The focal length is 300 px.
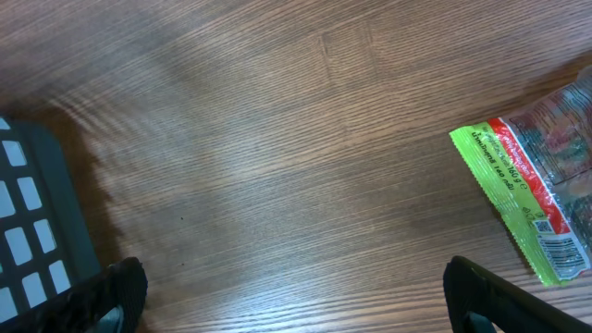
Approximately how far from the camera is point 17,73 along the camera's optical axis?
28.3 centimetres

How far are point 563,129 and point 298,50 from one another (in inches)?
7.79

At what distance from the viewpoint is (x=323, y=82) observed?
0.803 ft

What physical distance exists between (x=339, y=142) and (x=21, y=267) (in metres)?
0.253

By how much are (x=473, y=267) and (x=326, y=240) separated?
185 millimetres

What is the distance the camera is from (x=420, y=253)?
0.824 ft

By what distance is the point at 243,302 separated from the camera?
0.280m

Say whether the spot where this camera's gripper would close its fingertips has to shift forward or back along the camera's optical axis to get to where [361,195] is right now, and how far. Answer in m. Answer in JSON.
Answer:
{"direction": "forward", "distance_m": 0.157}

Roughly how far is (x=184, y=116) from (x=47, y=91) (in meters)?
0.140

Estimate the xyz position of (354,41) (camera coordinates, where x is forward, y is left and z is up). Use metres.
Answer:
(0.237, -0.046, 0.100)

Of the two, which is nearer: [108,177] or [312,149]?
[312,149]

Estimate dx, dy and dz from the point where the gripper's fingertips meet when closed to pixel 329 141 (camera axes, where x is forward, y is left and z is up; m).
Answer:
(0.155, -0.028, 0.056)

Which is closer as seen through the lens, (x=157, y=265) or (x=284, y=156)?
(x=284, y=156)

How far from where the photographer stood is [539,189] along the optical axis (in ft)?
0.681

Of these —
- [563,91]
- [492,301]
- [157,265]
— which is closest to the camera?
[492,301]

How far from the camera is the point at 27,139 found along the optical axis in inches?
10.02

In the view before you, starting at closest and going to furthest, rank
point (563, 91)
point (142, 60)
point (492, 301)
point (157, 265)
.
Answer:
point (492, 301), point (563, 91), point (142, 60), point (157, 265)

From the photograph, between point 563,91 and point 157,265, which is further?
point 157,265

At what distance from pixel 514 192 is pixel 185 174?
266 millimetres

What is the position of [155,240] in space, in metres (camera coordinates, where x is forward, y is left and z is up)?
(0.284, 0.134, -0.070)

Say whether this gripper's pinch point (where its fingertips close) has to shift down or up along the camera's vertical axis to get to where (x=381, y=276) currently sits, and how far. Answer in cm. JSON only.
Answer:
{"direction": "down", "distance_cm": 6.0}

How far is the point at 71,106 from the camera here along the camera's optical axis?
27.9cm

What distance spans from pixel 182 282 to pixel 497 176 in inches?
11.24

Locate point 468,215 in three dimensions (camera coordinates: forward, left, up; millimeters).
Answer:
(242, -139, -39)

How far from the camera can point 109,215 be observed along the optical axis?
0.944ft

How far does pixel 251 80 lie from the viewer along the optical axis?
0.253 meters

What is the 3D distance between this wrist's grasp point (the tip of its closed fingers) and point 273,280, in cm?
19.2
